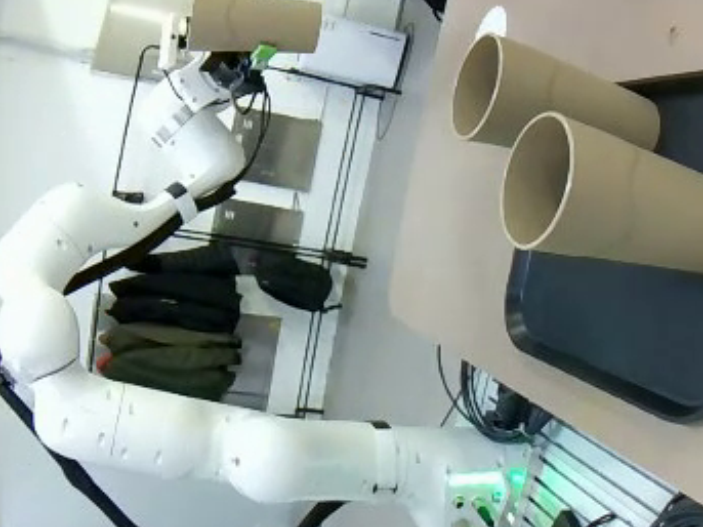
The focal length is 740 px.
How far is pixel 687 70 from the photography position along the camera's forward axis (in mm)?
553

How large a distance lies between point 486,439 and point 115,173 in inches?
143.93

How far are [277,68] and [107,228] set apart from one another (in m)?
3.383

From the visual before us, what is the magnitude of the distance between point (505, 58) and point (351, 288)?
3816mm

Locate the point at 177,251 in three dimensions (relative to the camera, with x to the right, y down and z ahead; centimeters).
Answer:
(-96.8, -8.0, 404.5)

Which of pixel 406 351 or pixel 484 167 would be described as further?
pixel 406 351

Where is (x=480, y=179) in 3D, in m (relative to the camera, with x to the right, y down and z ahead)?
(0.159, -0.106, 0.911)

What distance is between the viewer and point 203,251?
406.0 centimetres

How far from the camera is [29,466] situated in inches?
165.18

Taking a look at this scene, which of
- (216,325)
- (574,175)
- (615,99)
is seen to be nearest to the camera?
(574,175)

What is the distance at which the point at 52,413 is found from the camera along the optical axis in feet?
2.757

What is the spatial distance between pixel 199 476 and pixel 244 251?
3.272m

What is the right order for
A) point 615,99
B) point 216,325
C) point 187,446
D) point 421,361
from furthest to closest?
point 216,325 > point 421,361 > point 187,446 > point 615,99

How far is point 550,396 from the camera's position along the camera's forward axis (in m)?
0.671

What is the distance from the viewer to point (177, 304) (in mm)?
3935

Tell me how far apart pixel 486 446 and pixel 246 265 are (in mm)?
3261

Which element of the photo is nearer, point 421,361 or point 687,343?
point 687,343

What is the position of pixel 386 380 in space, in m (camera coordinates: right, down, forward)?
(0.164, 0.560, 3.531)

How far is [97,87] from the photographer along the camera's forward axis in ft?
13.506

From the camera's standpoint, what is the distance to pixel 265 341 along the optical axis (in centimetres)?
433.8

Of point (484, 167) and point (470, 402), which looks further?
point (470, 402)

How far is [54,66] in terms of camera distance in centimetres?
405.2

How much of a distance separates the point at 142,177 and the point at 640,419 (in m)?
4.019
